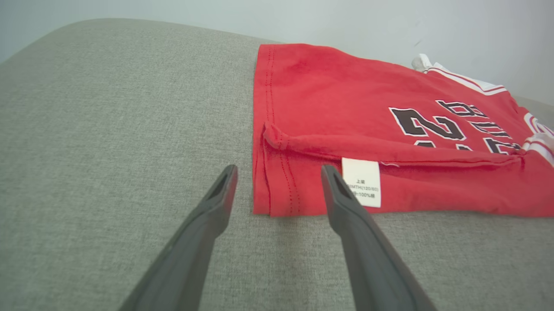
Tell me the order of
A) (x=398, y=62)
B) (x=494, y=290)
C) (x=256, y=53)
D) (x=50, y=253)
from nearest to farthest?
1. (x=50, y=253)
2. (x=494, y=290)
3. (x=256, y=53)
4. (x=398, y=62)

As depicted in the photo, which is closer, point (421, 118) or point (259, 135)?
point (259, 135)

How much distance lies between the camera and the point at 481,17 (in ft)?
1.351

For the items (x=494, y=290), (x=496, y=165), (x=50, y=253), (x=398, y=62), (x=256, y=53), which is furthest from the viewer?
(x=398, y=62)

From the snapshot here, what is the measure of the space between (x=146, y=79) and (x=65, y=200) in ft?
0.388

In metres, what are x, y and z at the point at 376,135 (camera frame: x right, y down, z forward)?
(0.087, -0.012, 0.179)

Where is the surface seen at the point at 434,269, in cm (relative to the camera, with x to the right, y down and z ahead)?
(9.8, 7.3, 12.3)

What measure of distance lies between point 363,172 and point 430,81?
0.216 m

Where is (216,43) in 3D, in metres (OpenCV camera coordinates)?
(-0.071, -0.129, 0.254)

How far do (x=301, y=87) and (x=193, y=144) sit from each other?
0.115m

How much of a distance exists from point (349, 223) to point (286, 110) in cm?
12.6

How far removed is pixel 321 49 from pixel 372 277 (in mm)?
221

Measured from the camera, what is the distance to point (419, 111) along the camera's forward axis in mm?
220

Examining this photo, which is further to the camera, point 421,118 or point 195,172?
point 421,118

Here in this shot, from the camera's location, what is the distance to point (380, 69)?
0.252 meters

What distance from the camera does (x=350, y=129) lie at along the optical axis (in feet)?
0.589

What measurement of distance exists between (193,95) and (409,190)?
7.16 inches

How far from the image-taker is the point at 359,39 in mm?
452

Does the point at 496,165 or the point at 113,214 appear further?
the point at 496,165

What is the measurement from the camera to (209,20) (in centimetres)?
41.9

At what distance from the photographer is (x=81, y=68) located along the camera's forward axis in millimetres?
191

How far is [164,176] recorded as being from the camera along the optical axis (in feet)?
0.436

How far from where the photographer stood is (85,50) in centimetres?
21.2
